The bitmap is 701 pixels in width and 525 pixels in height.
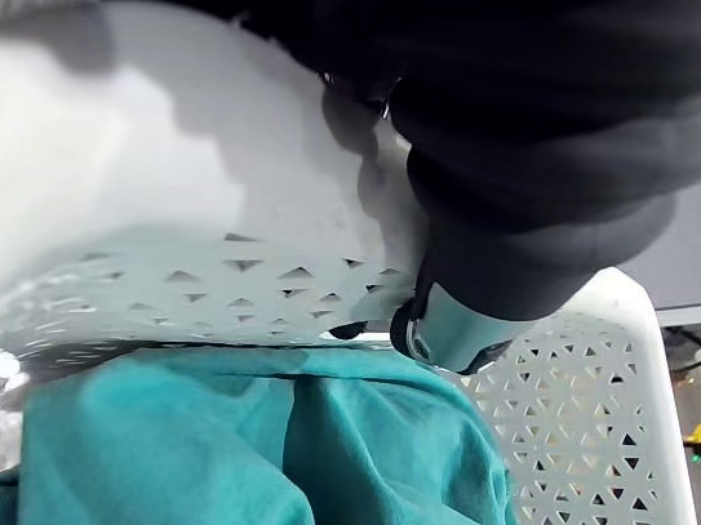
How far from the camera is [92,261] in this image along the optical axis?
0.066 m

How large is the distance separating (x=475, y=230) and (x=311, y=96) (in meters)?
0.034

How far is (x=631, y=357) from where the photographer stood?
0.640 feet

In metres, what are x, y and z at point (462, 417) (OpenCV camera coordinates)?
(0.051, 0.070, 0.175)

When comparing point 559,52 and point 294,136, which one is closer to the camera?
point 559,52

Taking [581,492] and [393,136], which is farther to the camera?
[581,492]

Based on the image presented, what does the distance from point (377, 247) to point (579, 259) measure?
35mm

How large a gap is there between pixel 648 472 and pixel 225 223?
0.237 m

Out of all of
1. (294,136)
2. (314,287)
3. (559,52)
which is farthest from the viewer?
(314,287)

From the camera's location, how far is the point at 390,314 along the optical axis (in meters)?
0.104

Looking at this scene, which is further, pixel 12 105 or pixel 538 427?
pixel 538 427

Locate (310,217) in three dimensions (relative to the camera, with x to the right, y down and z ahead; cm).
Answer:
(-0.7, -0.8, 6.9)

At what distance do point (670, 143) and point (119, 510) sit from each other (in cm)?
11.3

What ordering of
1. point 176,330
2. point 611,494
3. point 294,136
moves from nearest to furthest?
point 294,136
point 176,330
point 611,494

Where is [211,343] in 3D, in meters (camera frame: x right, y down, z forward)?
(-0.043, 0.025, 0.123)

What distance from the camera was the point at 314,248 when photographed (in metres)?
0.070

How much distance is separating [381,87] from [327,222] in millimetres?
24

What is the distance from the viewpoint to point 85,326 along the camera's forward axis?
94 mm

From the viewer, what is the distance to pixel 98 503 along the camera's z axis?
0.270ft

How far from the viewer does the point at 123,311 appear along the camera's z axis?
8.8 cm

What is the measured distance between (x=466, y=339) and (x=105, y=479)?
0.267ft

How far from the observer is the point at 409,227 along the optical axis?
0.255ft

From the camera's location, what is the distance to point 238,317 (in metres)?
0.101
